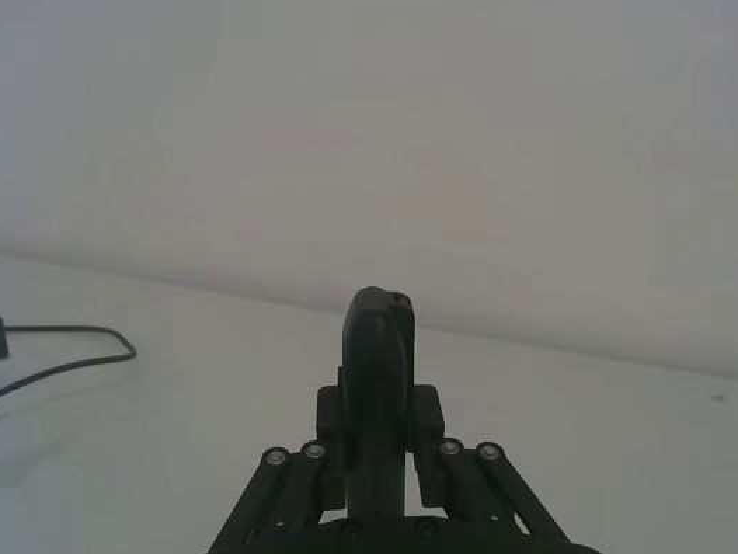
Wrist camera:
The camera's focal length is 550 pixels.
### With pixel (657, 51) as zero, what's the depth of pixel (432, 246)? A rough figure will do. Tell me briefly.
That's about 11 cm.

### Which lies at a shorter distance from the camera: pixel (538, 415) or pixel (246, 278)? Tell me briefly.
Pixel (538, 415).

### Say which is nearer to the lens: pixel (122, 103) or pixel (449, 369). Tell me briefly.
The closer one is pixel (449, 369).

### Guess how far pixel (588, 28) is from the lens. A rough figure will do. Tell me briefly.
41 cm or so.

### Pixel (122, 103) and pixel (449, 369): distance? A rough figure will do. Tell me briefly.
Just about 41 cm.

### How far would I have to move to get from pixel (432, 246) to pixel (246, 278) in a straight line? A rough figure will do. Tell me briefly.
Straight line: 21 cm.

